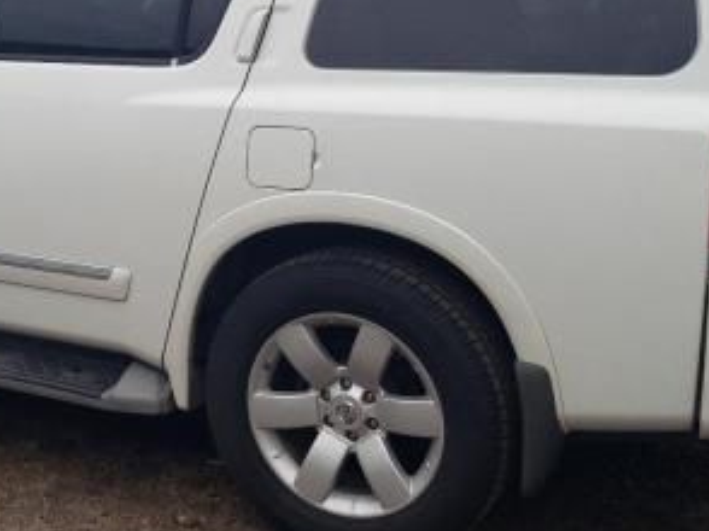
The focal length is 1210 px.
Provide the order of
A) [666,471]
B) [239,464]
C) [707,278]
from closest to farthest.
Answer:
[707,278]
[239,464]
[666,471]

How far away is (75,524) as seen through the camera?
11.2ft

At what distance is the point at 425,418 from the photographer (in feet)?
10.0

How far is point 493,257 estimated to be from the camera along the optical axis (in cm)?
291

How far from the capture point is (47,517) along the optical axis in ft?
11.3

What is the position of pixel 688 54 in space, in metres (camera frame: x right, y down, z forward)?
(0.74, -0.47, 2.79)

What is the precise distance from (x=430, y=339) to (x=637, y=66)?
79 cm

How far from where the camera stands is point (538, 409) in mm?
2949

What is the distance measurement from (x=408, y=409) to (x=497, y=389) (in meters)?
0.23

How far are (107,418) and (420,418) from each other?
1.52 meters

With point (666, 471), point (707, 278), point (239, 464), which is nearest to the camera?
point (707, 278)

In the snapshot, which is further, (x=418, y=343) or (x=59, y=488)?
(x=59, y=488)

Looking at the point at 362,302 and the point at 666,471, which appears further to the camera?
the point at 666,471

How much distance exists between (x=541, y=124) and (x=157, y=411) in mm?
1316

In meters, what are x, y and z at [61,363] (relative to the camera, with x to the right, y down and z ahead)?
(-0.87, 0.29, 3.53)

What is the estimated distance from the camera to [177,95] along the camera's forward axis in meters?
3.19

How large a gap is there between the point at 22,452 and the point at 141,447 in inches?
15.2

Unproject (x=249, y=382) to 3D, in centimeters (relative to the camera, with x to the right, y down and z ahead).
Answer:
(-28, 31, 321)

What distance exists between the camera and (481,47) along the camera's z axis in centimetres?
297

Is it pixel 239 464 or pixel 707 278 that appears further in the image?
pixel 239 464

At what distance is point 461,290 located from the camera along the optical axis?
9.94 feet

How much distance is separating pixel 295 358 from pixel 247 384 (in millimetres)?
165

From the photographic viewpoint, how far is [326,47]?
3.09 metres
